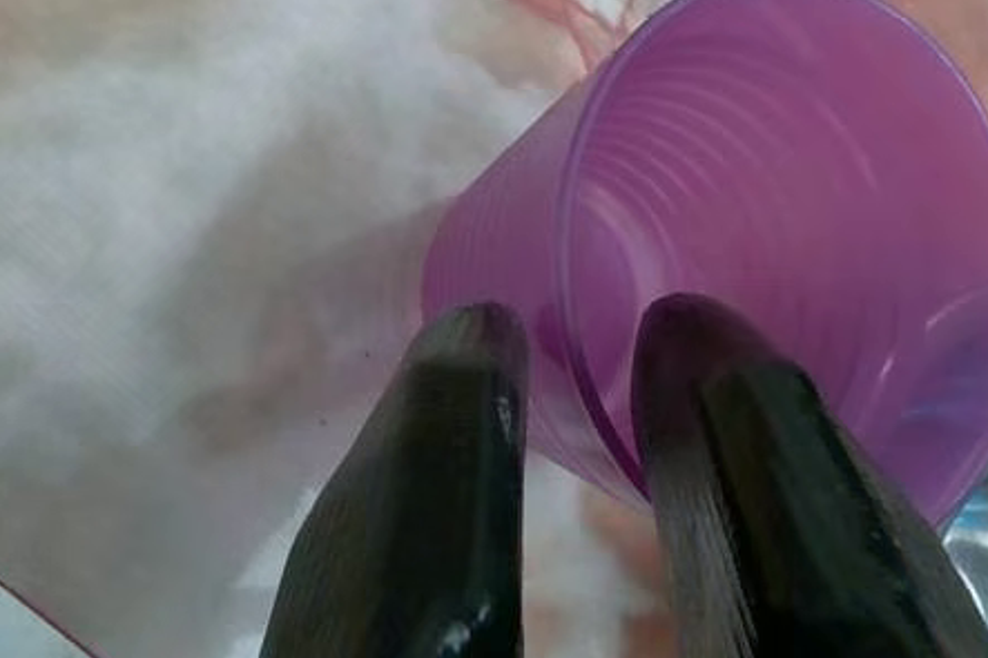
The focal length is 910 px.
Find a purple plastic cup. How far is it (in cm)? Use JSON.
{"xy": [779, 155], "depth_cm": 15.6}
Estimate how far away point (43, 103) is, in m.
0.147
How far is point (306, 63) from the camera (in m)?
0.172
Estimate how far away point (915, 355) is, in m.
0.136
